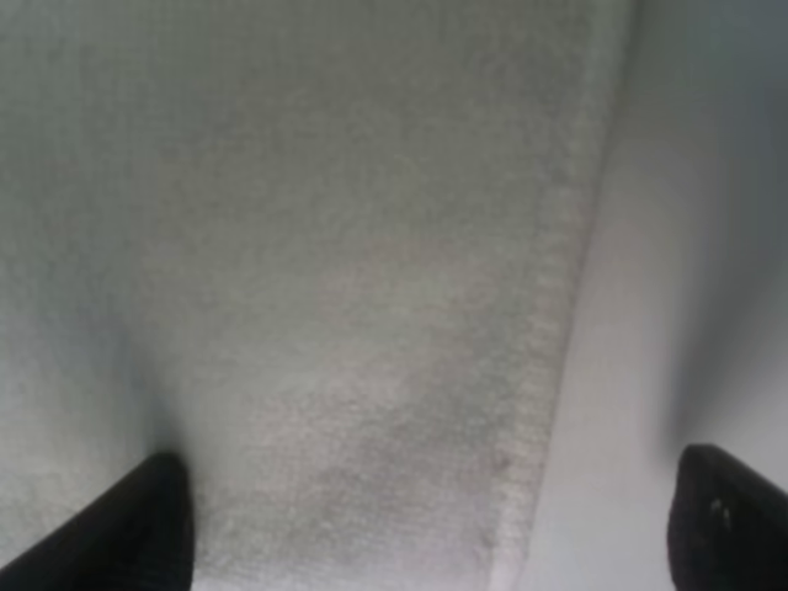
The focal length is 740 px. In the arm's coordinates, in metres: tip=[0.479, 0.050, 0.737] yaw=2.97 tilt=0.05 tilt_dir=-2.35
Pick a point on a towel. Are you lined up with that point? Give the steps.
Towel: at (308, 248)
Going straight down, the gripper lands at: (421, 482)
Gap right in the image ≈ -0.017 m
Gap up in the image ≈ 0.040 m
Image right, in the arm's axes = (cos(yaw), sin(yaw)) = (cos(2.97), sin(2.97)) = (-0.985, 0.171)
Image up, in the arm's axes = (-sin(yaw), cos(yaw)) = (-0.171, -0.985)
Move = gap right * image right + gap up * image up = -0.017 * (-0.985, 0.171) + 0.040 * (-0.171, -0.985) = (0.010, -0.042) m
Goal = tip + move = (0.479, 0.050) + (0.010, -0.042) = (0.489, 0.008) m
Distance to move = sqrt(0.010^2 + (-0.042)^2) = 0.043 m
Lined up (within 0.02 m)? 0.043 >= 0.02, so no
